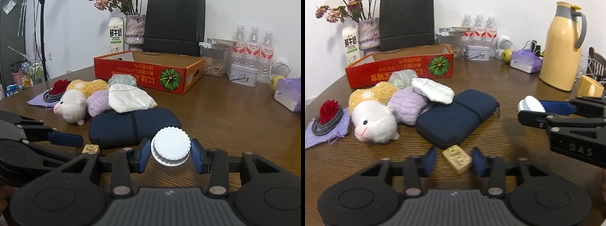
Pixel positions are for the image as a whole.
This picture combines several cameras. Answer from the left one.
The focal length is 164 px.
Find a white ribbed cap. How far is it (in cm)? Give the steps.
Location: (170, 148)
Endpoints: (167, 166), (174, 126)
Apparent size = sqrt((174 - 167)^2 + (166 - 126)^2) = 41 px
True size: about 3.7 cm
Depth = focal length * true size / apparent size = 164 * 3.7 / 41 = 14.8 cm
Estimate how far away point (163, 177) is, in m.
0.180
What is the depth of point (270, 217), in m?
0.036
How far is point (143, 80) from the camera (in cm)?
44.5
